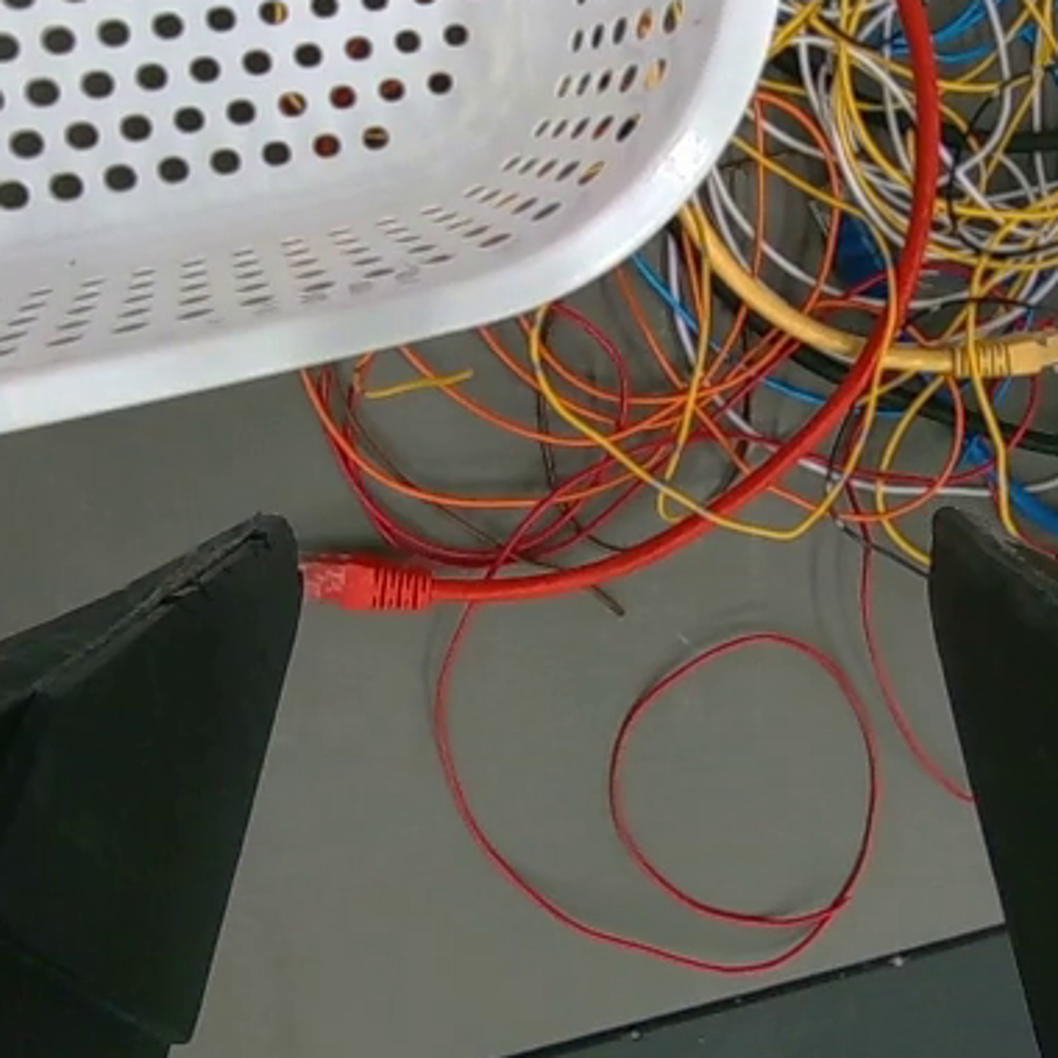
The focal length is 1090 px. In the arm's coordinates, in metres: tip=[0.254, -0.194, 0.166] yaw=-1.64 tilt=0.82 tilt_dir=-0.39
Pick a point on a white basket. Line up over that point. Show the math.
White basket: pixel (146, 65)
Spot straight below the gripper: (438, 416)
Error right in the picture ≈ -0.068 m
Error up in the picture ≈ 0.085 m
Picture right, in the arm's axes = (cos(yaw), sin(yaw)) = (cos(-1.64), sin(-1.64)) = (-0.069, -0.998)
Picture up, in the arm's axes = (-sin(yaw), cos(yaw)) = (0.998, -0.069)
Move = error right × picture right + error up × picture up = -0.068 × (-0.069, -0.998) + 0.085 × (0.998, -0.069) = (0.090, 0.062) m
Goal = tip + move = (0.254, -0.194) + (0.090, 0.062) = (0.344, -0.132) m
Length of the move = √(0.090² + 0.062²) = 0.109 m
Lined up before the move (within 0.02 m)? 0.109 ≥ 0.02, so no
